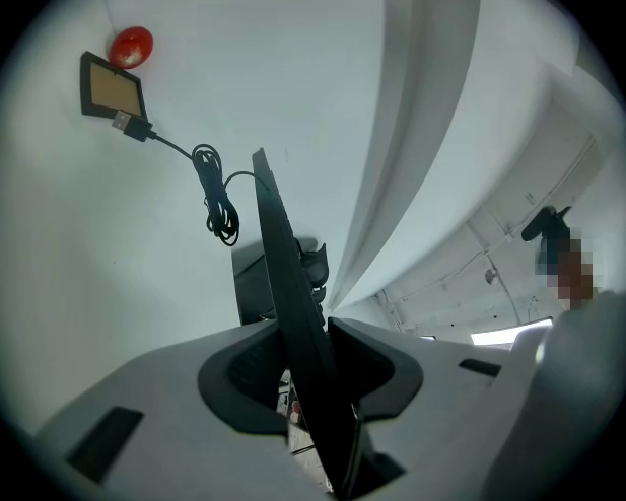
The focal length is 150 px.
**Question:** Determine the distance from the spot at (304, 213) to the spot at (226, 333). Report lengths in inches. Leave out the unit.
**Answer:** 23.6

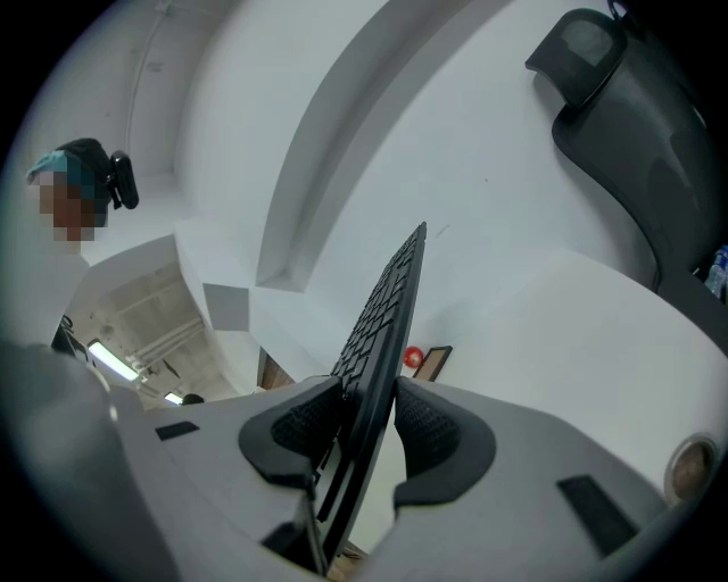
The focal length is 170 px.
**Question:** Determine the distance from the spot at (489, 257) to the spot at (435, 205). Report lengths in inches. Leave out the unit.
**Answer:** 8.1

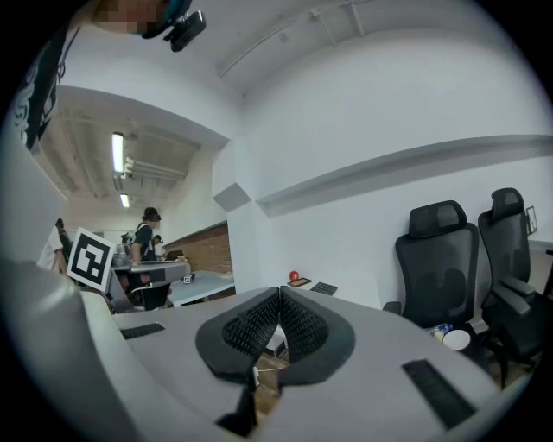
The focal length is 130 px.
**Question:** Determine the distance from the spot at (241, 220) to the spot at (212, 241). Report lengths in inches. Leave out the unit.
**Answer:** 48.9

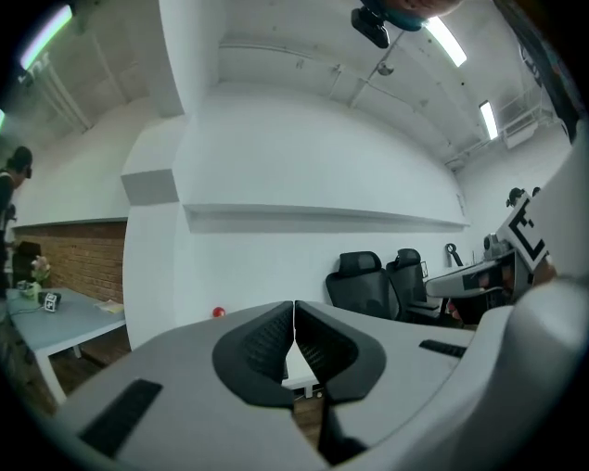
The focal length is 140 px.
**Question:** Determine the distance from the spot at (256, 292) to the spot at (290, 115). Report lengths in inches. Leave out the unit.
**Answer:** 66.0

